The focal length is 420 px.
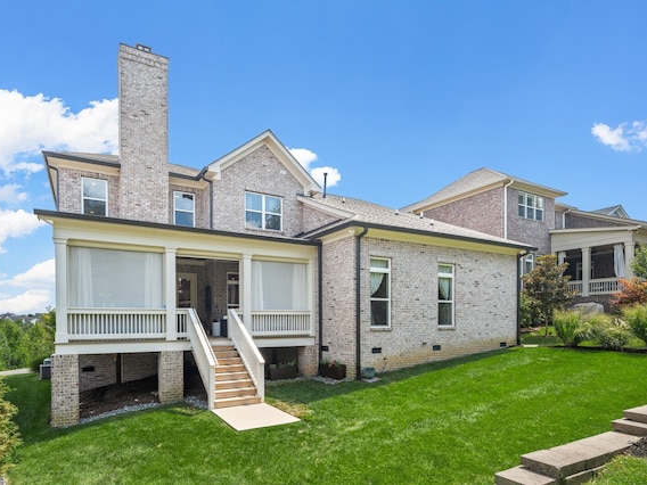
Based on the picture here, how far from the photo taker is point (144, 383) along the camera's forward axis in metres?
13.6

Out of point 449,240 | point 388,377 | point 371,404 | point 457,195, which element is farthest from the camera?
point 457,195

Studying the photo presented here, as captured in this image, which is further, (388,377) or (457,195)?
(457,195)

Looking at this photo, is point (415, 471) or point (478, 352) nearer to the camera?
point (415, 471)

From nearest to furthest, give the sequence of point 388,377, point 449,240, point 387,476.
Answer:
point 387,476 < point 388,377 < point 449,240

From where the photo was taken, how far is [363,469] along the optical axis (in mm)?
6223

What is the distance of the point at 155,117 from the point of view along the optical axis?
14943 millimetres

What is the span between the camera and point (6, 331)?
54535mm

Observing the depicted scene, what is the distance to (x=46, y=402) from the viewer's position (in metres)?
12.8

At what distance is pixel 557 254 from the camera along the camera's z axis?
2461 cm

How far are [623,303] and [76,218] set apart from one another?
22.4 meters

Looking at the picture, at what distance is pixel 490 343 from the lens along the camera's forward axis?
1517 centimetres

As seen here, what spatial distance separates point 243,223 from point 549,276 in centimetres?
1384

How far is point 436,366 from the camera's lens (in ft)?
42.5

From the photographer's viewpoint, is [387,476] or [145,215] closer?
[387,476]

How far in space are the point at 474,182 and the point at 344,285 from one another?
50.7ft

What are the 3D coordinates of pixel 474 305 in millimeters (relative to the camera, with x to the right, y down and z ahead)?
(5269, 2209, 14862)

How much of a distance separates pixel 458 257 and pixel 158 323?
32.1ft

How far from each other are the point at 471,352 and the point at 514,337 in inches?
92.9

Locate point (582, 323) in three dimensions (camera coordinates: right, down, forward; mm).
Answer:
(8280, 2603, 13646)

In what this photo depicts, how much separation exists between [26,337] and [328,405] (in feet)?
201

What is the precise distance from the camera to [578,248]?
23727 millimetres

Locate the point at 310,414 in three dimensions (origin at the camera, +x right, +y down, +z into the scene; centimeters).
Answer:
(-28, 361, 886)
